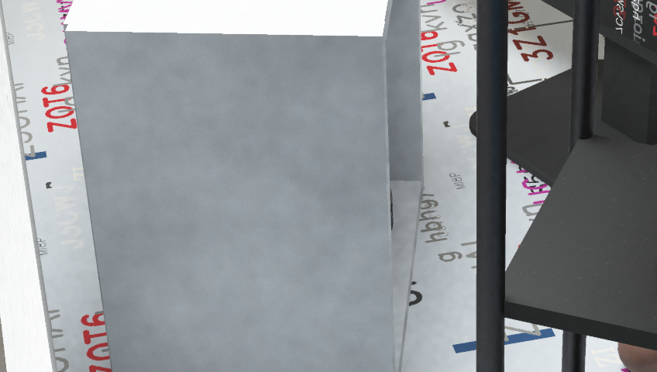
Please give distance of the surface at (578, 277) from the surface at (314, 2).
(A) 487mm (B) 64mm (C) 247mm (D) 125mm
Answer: C
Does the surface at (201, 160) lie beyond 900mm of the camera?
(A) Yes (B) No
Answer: A
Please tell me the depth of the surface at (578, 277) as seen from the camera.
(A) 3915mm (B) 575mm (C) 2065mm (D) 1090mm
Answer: D
